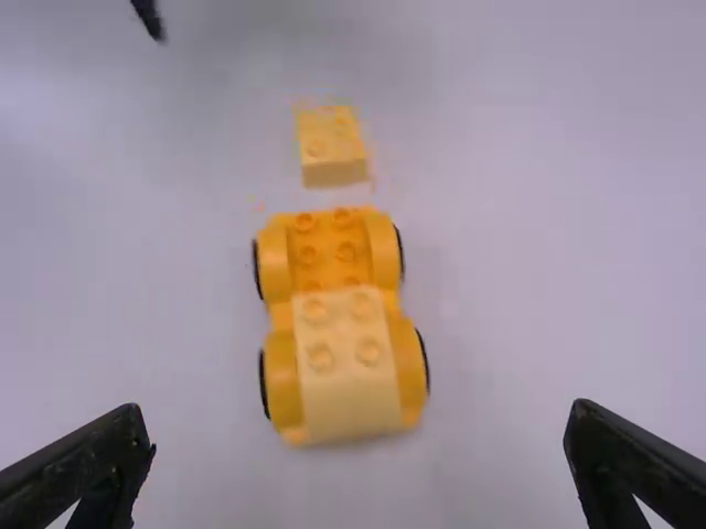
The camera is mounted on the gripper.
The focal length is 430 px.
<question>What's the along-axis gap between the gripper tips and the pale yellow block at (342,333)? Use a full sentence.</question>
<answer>To be level with the pale yellow block at (342,333), the gripper must still advance 2.1 in.</answer>
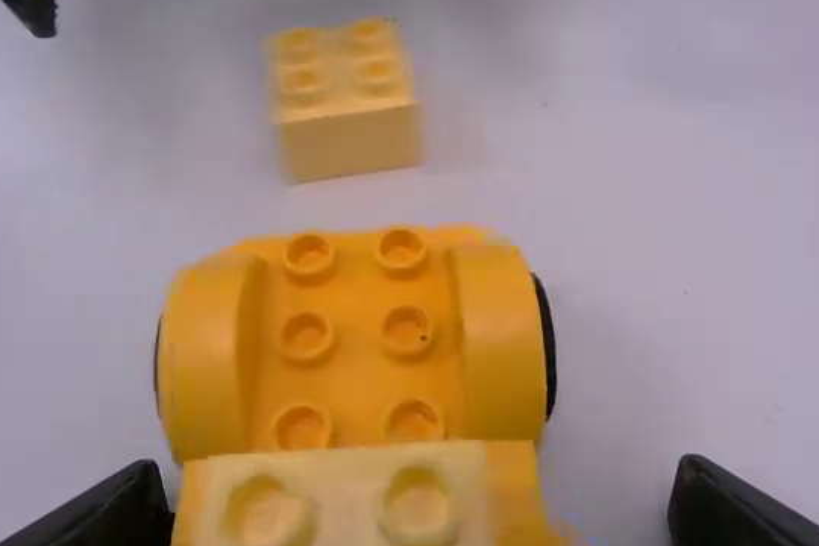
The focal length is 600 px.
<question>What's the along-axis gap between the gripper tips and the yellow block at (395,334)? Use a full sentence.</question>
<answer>To be level with the yellow block at (395,334), the gripper must still advance 0.5 in.</answer>
